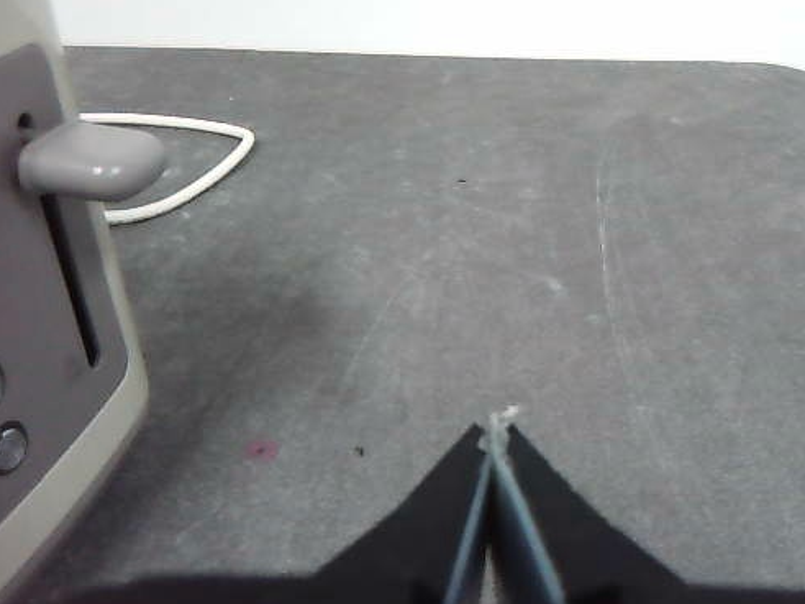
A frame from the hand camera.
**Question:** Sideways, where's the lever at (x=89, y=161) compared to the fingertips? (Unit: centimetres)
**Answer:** My estimate is 10.4 cm left.

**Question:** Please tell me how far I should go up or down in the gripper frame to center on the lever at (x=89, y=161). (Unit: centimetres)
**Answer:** Go 3.6 cm up.

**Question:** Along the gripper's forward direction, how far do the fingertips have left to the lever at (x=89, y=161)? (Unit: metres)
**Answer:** Looks like 0.071 m.

